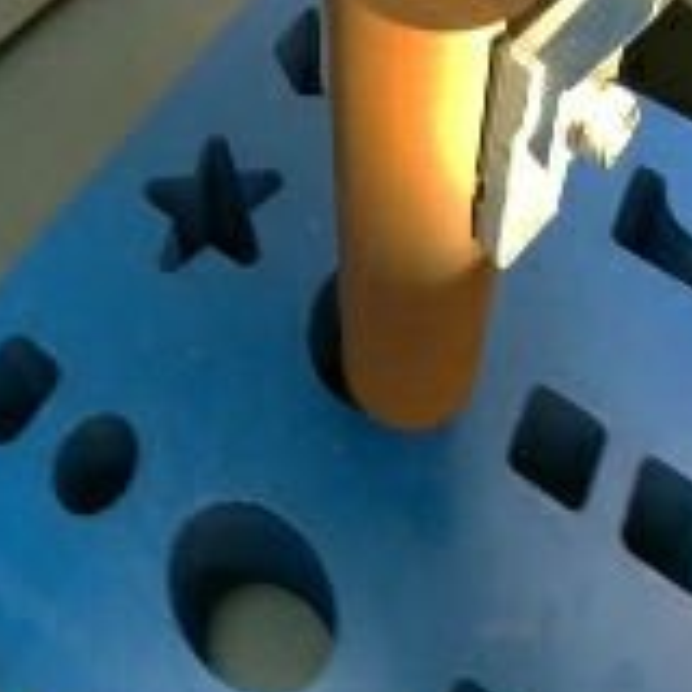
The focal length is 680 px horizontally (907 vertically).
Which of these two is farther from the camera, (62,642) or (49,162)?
(49,162)

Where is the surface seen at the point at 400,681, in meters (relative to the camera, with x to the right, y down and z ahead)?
(0.013, 0.058, 0.161)

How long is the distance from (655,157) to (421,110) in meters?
0.15

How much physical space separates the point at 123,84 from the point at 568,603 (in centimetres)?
26.3

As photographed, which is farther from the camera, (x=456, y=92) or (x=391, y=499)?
(x=391, y=499)

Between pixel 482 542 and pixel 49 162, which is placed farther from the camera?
pixel 49 162

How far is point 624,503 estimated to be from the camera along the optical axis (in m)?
0.18

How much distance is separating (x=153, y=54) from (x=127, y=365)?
0.17 m

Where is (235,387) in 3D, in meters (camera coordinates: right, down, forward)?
(-0.031, 0.008, 0.194)

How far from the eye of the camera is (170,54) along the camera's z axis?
329mm

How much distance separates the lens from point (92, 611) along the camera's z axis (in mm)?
170

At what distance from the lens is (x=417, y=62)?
10.7 centimetres

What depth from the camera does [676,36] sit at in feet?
0.83

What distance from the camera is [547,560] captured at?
171 mm

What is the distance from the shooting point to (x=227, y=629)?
8.50 inches

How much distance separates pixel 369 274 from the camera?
5.77 inches

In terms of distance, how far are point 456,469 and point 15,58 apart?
27.3cm

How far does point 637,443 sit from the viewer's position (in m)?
0.18

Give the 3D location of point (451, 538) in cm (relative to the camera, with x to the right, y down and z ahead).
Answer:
(2.7, 3.7, 17.5)

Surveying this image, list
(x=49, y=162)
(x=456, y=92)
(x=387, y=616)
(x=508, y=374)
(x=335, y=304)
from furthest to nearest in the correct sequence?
1. (x=49, y=162)
2. (x=335, y=304)
3. (x=508, y=374)
4. (x=387, y=616)
5. (x=456, y=92)

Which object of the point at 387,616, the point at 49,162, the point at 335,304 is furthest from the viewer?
the point at 49,162

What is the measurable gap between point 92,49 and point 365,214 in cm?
25.1

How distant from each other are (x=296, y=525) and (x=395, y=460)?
2.9 cm
